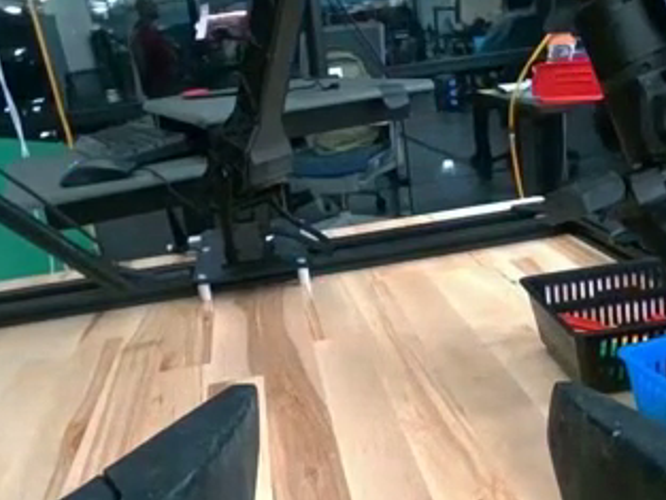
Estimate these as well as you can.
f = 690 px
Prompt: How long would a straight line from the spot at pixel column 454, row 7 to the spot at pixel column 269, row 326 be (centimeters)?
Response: 330.0 cm

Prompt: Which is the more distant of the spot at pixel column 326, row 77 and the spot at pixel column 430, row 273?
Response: the spot at pixel column 326, row 77

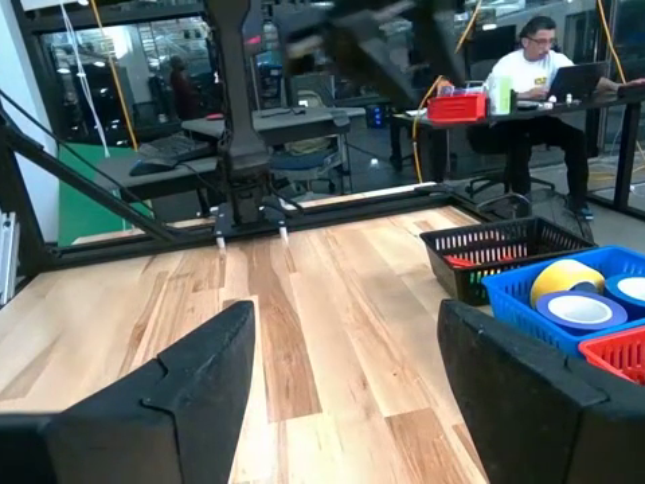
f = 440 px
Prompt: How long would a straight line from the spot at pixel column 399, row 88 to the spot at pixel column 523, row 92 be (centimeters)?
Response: 262.4 cm

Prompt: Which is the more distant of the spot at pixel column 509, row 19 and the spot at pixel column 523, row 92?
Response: the spot at pixel column 509, row 19

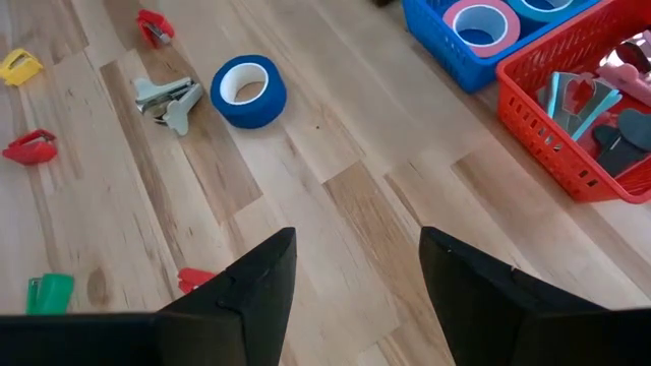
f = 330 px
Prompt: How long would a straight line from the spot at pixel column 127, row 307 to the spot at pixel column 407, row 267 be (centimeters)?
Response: 21.8 cm

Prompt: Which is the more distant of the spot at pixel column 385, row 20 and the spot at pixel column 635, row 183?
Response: the spot at pixel column 385, row 20

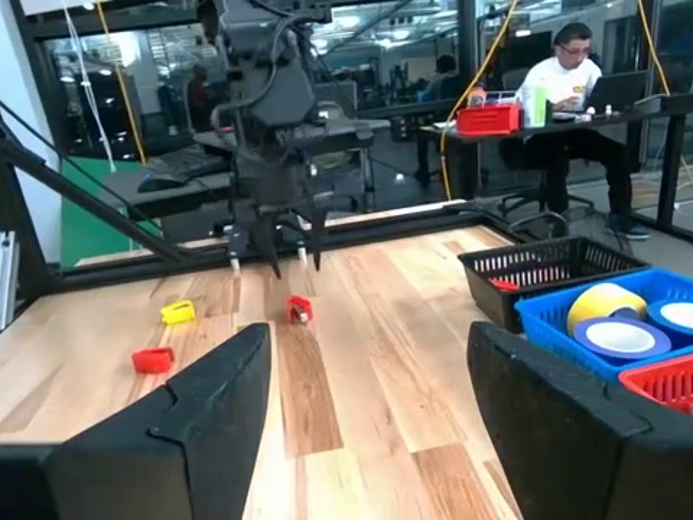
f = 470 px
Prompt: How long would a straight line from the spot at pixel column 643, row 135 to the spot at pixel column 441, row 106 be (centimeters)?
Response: 154.6 cm

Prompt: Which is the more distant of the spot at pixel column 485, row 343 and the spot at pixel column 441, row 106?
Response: the spot at pixel column 441, row 106

